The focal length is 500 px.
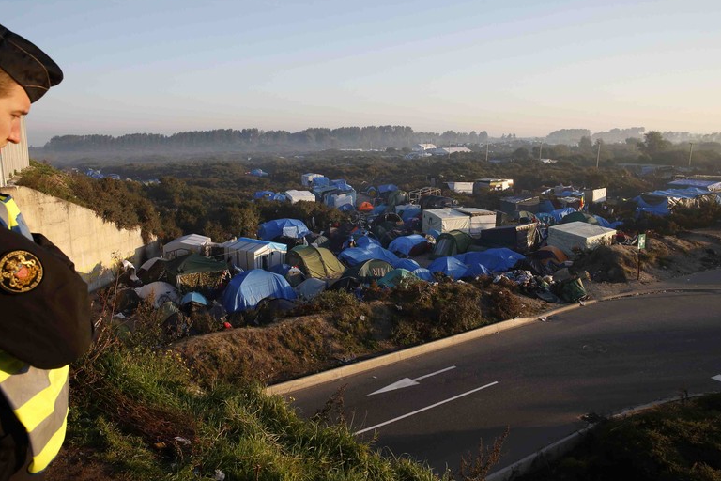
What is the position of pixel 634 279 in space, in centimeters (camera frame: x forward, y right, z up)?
(1648, 878, -124)

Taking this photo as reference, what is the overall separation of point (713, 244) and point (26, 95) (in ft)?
80.4

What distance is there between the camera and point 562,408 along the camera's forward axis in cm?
835

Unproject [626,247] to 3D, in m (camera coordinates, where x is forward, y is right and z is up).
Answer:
(18.38, 9.54, -0.24)

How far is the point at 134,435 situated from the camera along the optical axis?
10.6 ft

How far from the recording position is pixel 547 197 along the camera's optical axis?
34.2 metres

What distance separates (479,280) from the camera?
1460 centimetres

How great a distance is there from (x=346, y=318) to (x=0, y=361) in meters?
10.1

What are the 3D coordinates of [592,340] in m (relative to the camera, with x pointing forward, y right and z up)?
(11.42, 5.17, -2.22)

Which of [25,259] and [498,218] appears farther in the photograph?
[498,218]

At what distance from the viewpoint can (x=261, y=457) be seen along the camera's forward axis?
3.18 meters

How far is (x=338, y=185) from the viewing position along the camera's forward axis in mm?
48344

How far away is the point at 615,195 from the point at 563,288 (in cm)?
2961

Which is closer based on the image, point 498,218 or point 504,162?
point 498,218

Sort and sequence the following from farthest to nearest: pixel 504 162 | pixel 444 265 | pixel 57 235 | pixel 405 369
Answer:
pixel 504 162 > pixel 444 265 > pixel 57 235 > pixel 405 369

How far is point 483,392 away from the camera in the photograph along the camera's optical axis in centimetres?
886

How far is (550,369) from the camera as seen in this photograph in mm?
9865

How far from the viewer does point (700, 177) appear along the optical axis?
4787 cm

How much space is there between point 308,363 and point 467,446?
11.9 feet

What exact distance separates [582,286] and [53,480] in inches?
583

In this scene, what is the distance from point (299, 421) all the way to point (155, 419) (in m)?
1.34

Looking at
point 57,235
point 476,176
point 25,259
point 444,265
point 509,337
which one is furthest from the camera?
point 476,176
